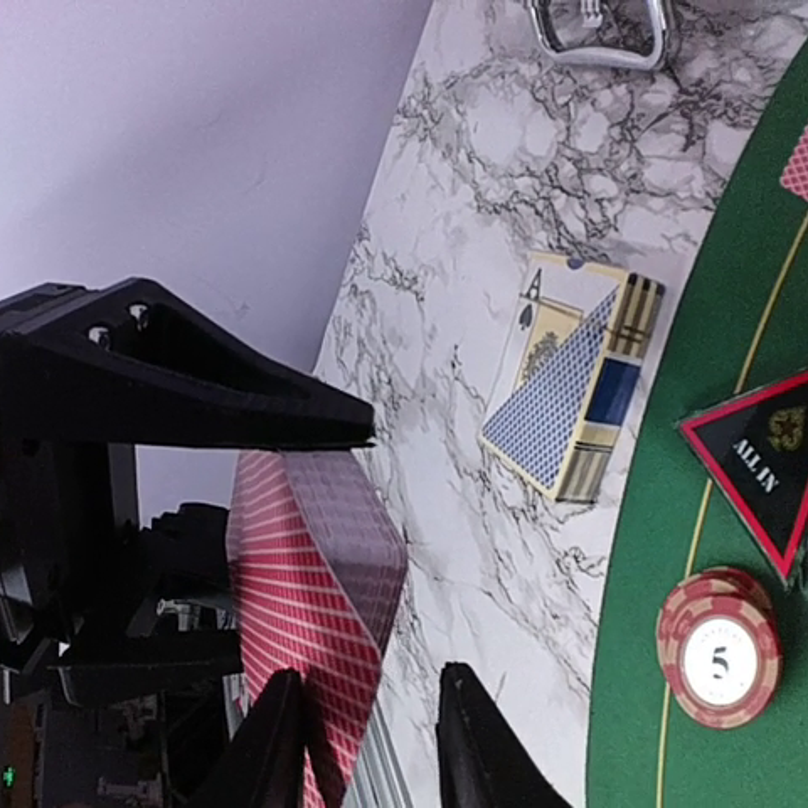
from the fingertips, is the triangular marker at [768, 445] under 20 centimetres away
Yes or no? yes
